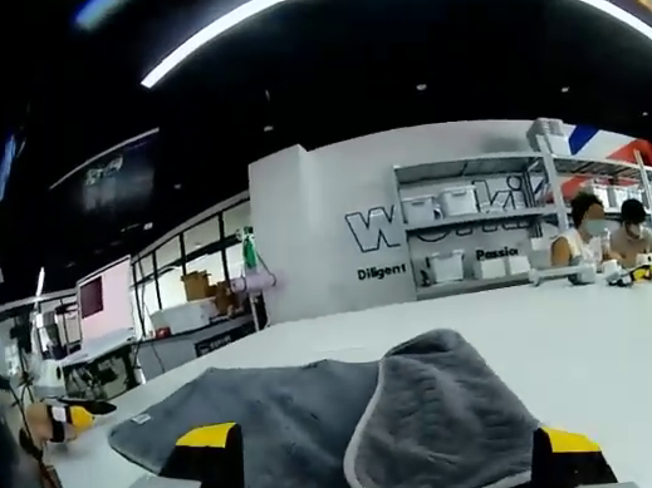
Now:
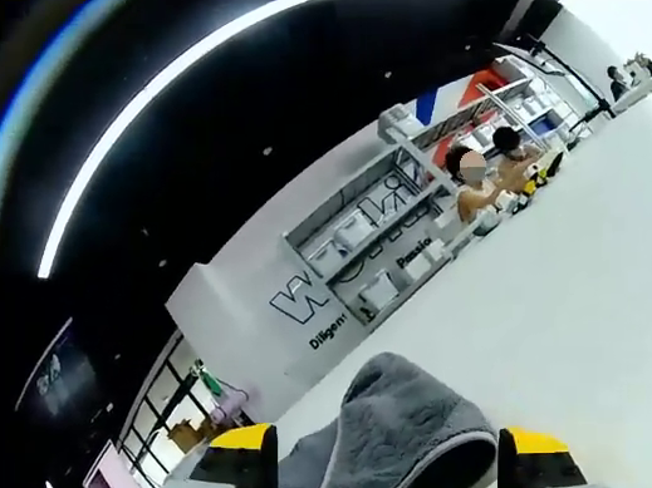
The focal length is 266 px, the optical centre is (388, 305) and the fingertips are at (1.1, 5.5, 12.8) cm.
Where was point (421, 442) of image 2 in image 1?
[490, 447]
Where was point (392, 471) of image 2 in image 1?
[450, 460]
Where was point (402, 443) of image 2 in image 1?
[464, 434]
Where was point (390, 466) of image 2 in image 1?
[446, 453]
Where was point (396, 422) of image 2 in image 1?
[462, 411]
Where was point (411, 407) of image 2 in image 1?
[480, 404]
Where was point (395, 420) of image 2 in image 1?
[460, 409]
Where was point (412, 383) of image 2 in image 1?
[484, 381]
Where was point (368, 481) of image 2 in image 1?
[418, 458]
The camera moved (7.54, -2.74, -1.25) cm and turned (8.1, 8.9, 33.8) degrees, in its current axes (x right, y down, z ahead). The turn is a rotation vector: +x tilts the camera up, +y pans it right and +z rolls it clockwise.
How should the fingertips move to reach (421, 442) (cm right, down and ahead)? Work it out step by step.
In image 1: (490, 447)
Lens distortion: too large to triangulate
Depth by eye ≈ 17.2 cm
Right of the camera ≈ 2.3 cm
Down from the camera ≈ 9.8 cm
From the fingertips = (right, down, depth) − fingertips = (2.3, 9.8, 17.2) − (1.1, 5.5, 12.8) = (1.2, 4.3, 4.4) cm
Between the fingers? no
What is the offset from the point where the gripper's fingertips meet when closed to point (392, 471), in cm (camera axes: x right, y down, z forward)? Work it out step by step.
In image 1: (450, 460)
Lens distortion: too large to triangulate
Depth by eye ≈ 16.3 cm
Right of the camera ≈ 0.3 cm
Down from the camera ≈ 11.8 cm
From the fingertips = (right, down, depth) − fingertips = (0.3, 11.8, 16.3) − (1.1, 5.5, 12.8) = (-0.8, 6.3, 3.5) cm
Between the fingers? no
